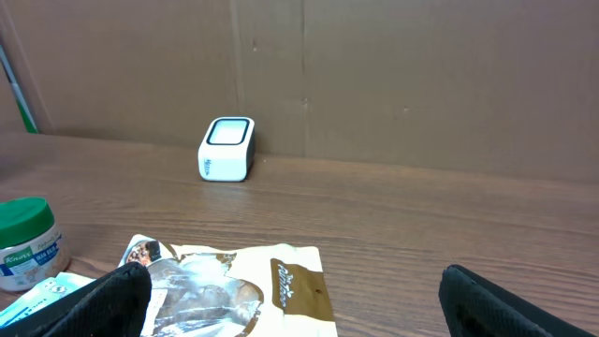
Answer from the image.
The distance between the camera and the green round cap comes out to 0.32 m.
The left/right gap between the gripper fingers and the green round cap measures 0.29 m left.
